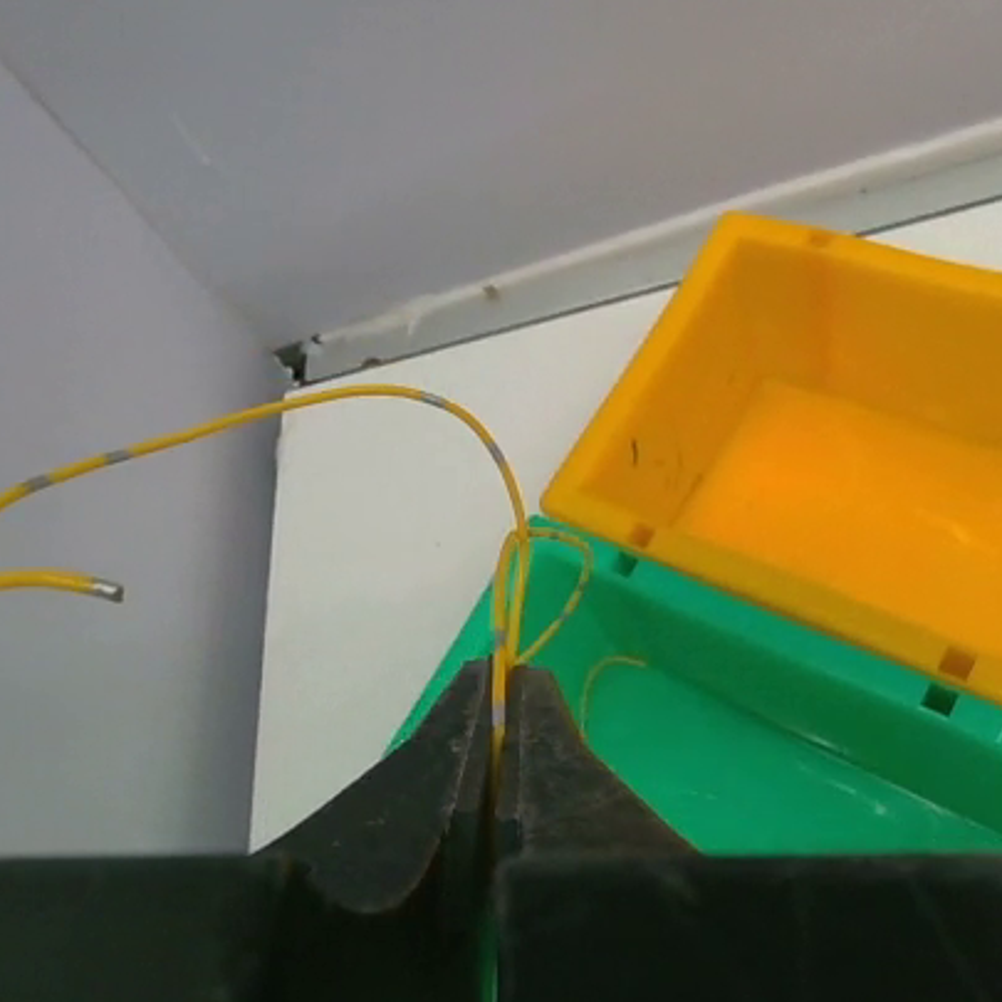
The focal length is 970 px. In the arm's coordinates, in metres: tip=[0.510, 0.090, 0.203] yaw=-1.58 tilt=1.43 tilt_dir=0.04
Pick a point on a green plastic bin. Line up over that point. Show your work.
Green plastic bin: at (812, 649)
Where the gripper would land: (719, 907)
Gap right in the picture: about 0.043 m
Gap up in the picture: about 0.044 m
Picture right, in the arm's axes = (cos(yaw), sin(yaw)) = (cos(-1.58), sin(-1.58)) = (-0.009, -1.000)
Picture up, in the arm's axes = (-sin(yaw), cos(yaw)) = (1.000, -0.009)
Move = gap right * picture right + gap up * picture up = 0.043 * (-0.009, -1.000) + 0.044 * (1.000, -0.009) = (0.044, -0.043) m
New position = tip + move = (0.510, 0.090) + (0.044, -0.043) = (0.554, 0.047) m
Distance to move = sqrt(0.044^2 + (-0.043)^2) = 0.062 m
Lined up already (within 0.02 m)? 0.062 >= 0.02, so no
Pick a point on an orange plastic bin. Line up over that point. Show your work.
Orange plastic bin: at (738, 364)
Where the gripper would land: (719, 907)
Gap right in the picture: about 0.031 m
Gap up in the picture: about 0.175 m
Picture right, in the arm's axes = (cos(yaw), sin(yaw)) = (cos(-1.58), sin(-1.58)) = (-0.009, -1.000)
Picture up, in the arm's axes = (-sin(yaw), cos(yaw)) = (1.000, -0.009)
Move = gap right * picture right + gap up * picture up = 0.031 * (-0.009, -1.000) + 0.175 * (1.000, -0.009) = (0.175, -0.033) m
New position = tip + move = (0.510, 0.090) + (0.175, -0.033) = (0.685, 0.057) m
Distance to move = sqrt(0.175^2 + (-0.033)^2) = 0.178 m
Lined up already (within 0.02 m)? 0.178 >= 0.02, so no
